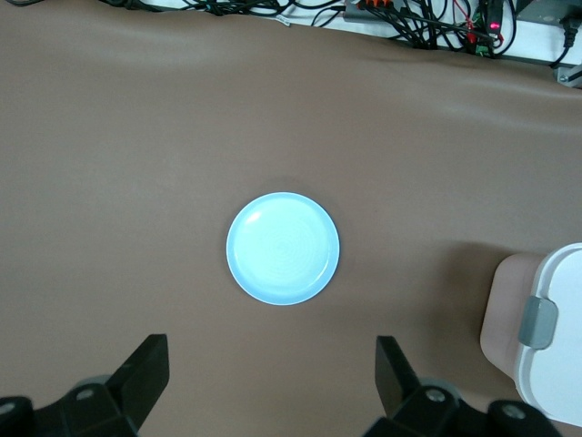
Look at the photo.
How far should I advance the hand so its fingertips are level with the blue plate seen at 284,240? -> 0.433 m
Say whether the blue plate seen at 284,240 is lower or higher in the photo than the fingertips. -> higher
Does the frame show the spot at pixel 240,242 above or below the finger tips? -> above
